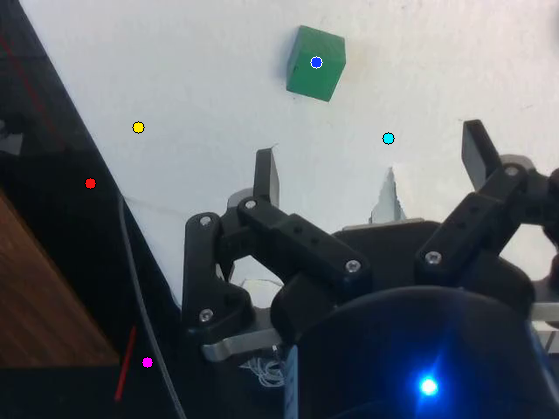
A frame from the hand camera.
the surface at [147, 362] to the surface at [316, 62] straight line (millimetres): 873
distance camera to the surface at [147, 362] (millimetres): 1184
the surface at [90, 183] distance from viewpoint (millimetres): 1163
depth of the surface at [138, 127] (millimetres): 658
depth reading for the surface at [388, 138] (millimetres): 657
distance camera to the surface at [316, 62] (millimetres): 529
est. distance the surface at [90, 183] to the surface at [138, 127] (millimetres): 561
